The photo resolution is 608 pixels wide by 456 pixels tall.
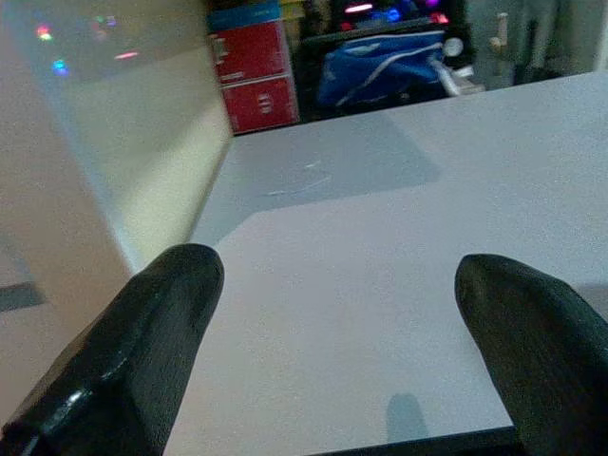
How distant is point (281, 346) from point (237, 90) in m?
0.684

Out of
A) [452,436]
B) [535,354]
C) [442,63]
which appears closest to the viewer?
[535,354]

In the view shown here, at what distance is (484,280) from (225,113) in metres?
0.811

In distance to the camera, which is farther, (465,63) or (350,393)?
(465,63)

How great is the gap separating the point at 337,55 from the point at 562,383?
908 millimetres

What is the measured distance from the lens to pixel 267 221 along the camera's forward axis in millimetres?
434

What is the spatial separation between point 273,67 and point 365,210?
0.524 metres

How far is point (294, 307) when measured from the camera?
0.972 feet

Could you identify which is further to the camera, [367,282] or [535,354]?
[367,282]

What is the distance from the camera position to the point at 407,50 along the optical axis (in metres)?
0.850

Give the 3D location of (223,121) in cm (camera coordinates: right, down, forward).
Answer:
(-17.3, -22.2, 79.8)

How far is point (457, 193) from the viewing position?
0.412 m

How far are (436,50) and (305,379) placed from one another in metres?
0.851

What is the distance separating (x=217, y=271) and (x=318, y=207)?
0.348 m

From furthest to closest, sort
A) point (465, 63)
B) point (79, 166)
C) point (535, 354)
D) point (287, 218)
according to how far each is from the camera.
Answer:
1. point (465, 63)
2. point (287, 218)
3. point (79, 166)
4. point (535, 354)

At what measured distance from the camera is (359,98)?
90.3 centimetres

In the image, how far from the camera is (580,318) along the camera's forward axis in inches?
2.58

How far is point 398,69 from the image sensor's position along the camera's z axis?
33.17 inches

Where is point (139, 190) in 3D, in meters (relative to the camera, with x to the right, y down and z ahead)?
(-0.162, -0.036, 0.369)

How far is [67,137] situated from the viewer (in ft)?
0.864

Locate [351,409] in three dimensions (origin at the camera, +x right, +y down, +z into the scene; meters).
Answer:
(0.024, 0.101, 0.213)

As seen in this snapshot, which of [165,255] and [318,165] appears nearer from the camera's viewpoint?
[165,255]

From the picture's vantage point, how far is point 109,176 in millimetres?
315
